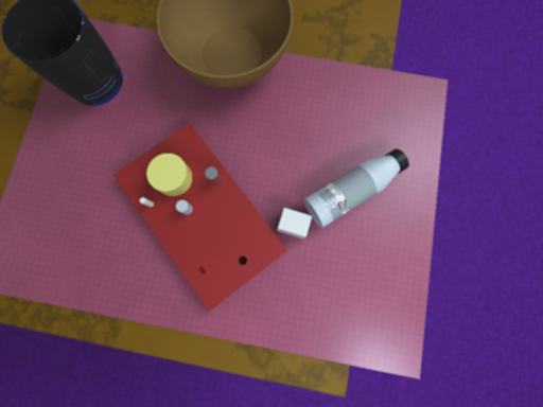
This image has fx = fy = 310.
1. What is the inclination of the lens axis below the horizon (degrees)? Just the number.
79
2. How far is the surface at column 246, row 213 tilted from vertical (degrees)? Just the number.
90
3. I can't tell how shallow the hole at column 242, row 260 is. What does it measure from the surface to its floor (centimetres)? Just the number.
1.6
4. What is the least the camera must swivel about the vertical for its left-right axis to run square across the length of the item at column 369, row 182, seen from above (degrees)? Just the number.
58
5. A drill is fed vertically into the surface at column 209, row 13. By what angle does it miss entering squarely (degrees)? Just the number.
48
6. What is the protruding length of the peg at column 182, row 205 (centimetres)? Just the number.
2.2
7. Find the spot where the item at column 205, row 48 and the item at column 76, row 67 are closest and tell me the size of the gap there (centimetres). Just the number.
7.1
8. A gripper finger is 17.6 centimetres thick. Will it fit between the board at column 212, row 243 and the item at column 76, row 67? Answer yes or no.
no
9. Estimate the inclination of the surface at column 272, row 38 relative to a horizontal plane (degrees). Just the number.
48
